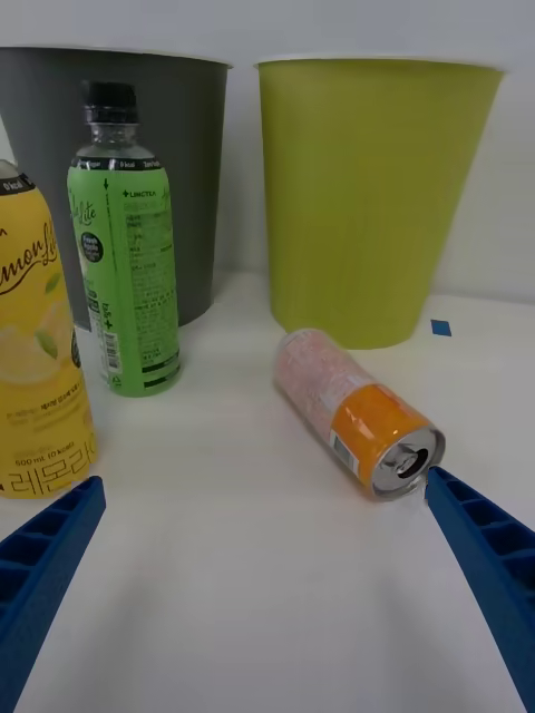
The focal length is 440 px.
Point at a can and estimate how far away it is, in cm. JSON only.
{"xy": [383, 441], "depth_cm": 23.3}
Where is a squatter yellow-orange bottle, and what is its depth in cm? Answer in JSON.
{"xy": [47, 431], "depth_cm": 22.7}
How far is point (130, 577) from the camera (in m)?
0.209
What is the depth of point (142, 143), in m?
0.328
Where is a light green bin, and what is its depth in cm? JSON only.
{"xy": [362, 189], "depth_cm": 33.4}
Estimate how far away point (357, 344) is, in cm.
41.2
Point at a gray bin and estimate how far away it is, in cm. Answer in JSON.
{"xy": [181, 113], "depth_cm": 33.5}
